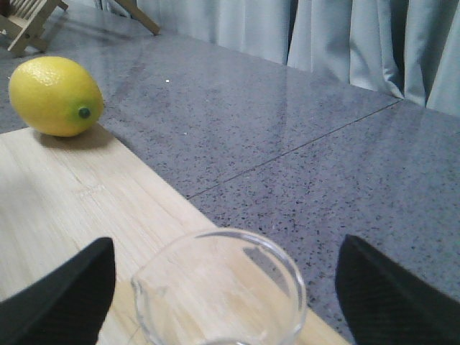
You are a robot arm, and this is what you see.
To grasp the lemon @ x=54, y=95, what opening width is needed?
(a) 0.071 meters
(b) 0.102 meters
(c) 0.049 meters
(a) 0.071 meters
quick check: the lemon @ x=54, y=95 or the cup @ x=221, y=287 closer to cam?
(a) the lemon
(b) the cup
(b) the cup
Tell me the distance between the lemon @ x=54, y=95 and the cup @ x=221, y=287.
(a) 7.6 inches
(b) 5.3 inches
(a) 7.6 inches
